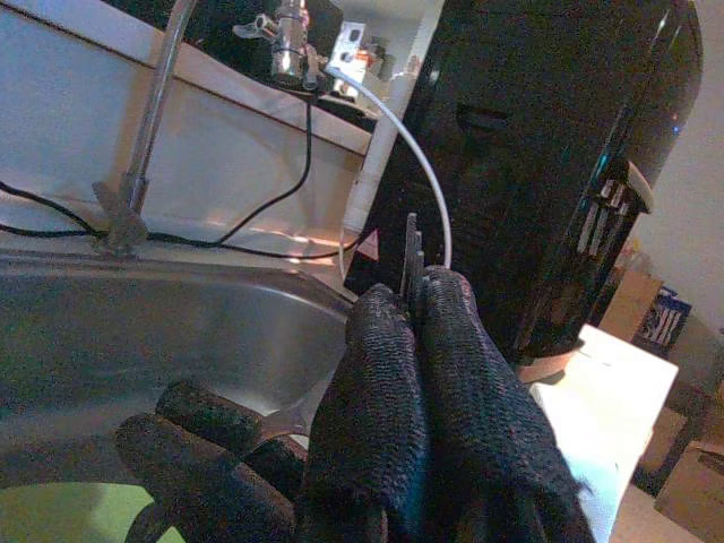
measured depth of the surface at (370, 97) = 44cm
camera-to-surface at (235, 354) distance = 59cm
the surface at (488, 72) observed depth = 56cm
